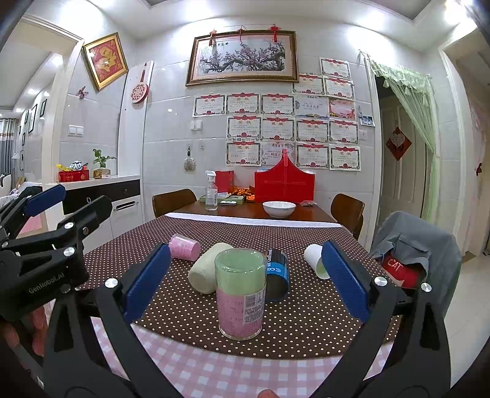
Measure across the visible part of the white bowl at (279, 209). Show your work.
True span ≈ 14.9 cm
Edges: (263, 208), (294, 210)
Apparent span = √((294 − 263)² + (210 − 208)²) = 31 px
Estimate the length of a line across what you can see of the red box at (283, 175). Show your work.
True span ≈ 41.9 cm
Edges: (254, 175), (314, 177)
Apparent span = √((314 − 254)² + (177 − 175)²) = 60 px
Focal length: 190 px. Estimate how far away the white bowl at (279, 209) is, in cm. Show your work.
Depth = focal length × true span / apparent span = 190 × 14.9 / 31 = 91.3 cm
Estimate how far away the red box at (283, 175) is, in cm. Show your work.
Depth = focal length × true span / apparent span = 190 × 41.9 / 60 = 132.7 cm
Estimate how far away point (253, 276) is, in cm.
20.2
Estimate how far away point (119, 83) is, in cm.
143.8
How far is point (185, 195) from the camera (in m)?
1.247
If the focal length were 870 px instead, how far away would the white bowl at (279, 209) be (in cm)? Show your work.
Depth = focal length × true span / apparent span = 870 × 14.9 / 31 = 418.2 cm
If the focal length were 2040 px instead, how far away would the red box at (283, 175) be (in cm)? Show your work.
Depth = focal length × true span / apparent span = 2040 × 41.9 / 60 = 1424.6 cm
